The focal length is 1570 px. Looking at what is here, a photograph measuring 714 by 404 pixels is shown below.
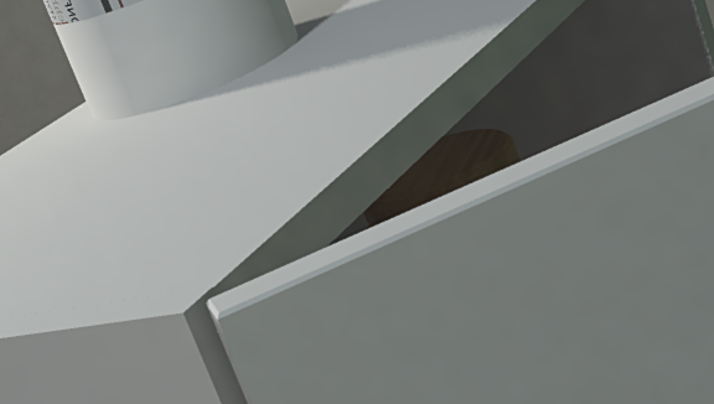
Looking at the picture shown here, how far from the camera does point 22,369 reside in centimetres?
38.2

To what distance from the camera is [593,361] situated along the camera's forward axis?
36.8 centimetres

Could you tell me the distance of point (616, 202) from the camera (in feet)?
1.19

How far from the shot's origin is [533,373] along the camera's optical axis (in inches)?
14.35

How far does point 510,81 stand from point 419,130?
26.3 cm

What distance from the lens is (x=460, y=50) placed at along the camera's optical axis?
49.8 centimetres

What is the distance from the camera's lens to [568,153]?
0.36 meters

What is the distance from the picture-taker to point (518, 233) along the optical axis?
0.36 meters

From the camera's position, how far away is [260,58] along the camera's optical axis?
23.32 inches

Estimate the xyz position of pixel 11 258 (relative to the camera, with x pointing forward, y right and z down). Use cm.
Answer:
(45.3, -10.0, 1.6)

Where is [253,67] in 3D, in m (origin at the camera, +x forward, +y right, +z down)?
(0.590, -0.039, -0.051)

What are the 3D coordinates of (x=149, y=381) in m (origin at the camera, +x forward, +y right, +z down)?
(0.363, -0.048, 0.042)

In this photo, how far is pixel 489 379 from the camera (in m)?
0.36
